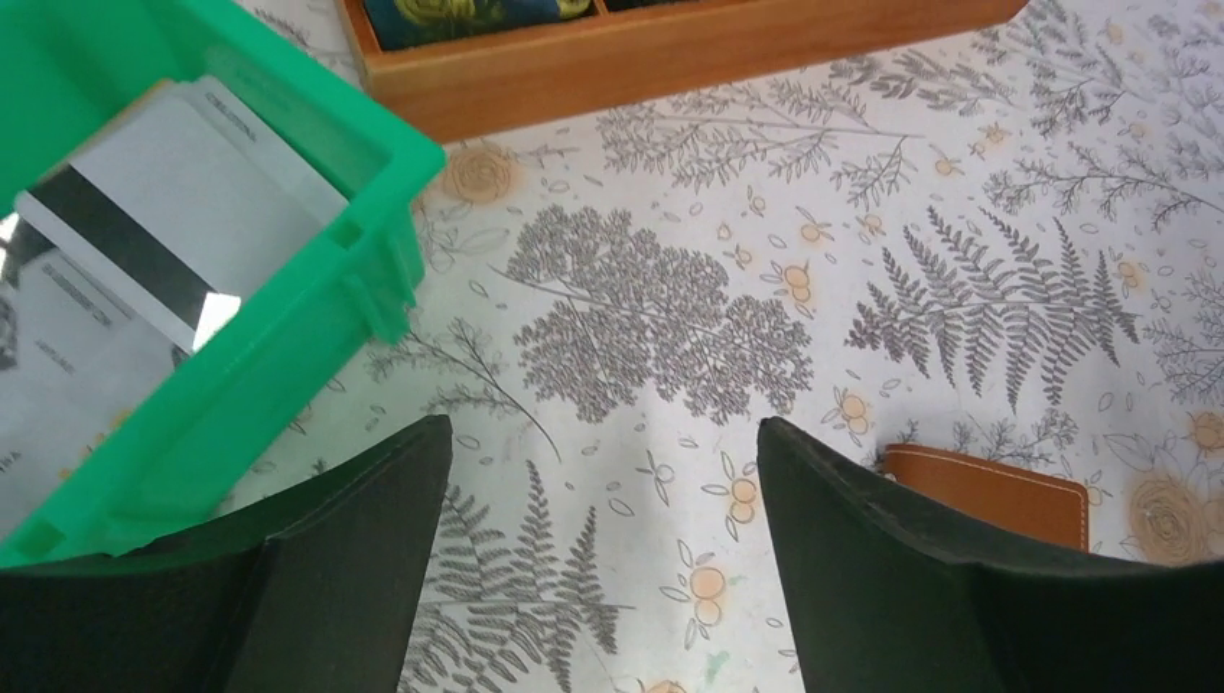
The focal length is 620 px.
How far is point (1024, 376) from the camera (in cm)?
27.7
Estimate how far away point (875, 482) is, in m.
0.103
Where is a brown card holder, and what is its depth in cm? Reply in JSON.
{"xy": [1034, 504], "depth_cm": 23.5}
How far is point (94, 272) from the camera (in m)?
0.162
